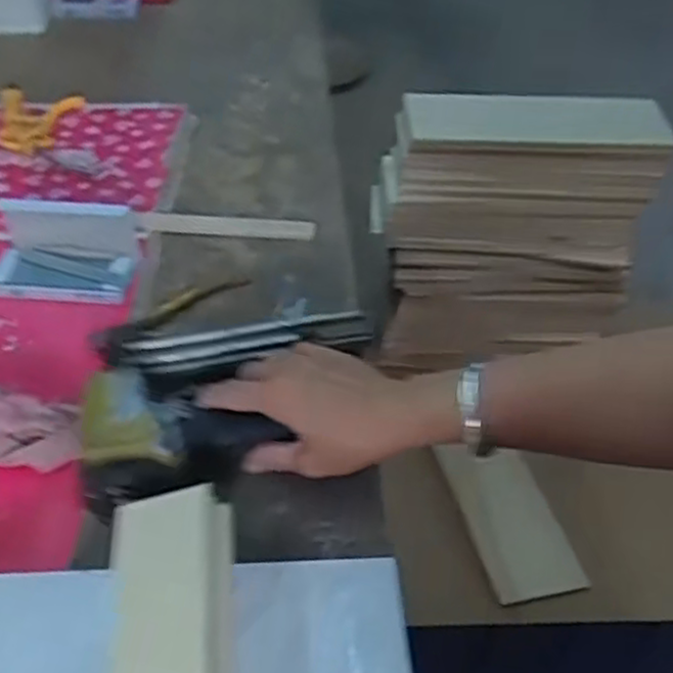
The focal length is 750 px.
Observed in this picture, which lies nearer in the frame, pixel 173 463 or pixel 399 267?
pixel 173 463

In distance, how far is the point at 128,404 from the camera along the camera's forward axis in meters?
0.519

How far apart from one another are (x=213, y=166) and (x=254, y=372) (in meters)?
0.415

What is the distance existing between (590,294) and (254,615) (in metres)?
0.637

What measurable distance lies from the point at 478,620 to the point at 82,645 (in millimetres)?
448

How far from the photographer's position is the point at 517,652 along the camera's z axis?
862 mm

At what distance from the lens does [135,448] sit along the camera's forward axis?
48.9 centimetres

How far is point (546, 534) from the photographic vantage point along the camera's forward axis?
75.8 centimetres

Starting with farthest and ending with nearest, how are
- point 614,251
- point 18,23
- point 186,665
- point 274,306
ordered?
point 18,23, point 614,251, point 274,306, point 186,665

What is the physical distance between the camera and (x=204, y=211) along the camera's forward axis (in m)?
0.797

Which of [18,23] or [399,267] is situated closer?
[399,267]

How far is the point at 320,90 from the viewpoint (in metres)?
1.068

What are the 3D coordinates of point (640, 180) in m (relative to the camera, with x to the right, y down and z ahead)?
(0.324, -0.164, 0.827)

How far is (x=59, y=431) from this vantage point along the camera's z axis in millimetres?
552

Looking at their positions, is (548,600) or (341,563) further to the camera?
(548,600)

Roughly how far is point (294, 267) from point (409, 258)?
0.198m

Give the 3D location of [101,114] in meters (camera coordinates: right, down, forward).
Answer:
(-0.292, -0.273, 0.971)

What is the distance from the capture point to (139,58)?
1087 millimetres

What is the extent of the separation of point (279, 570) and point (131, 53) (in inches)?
33.63

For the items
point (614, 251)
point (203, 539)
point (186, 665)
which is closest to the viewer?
point (186, 665)

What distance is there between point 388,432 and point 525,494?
33.3 centimetres

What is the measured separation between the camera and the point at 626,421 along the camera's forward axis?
0.442 metres

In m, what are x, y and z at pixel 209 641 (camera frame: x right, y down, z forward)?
(-0.073, 0.175, 0.415)
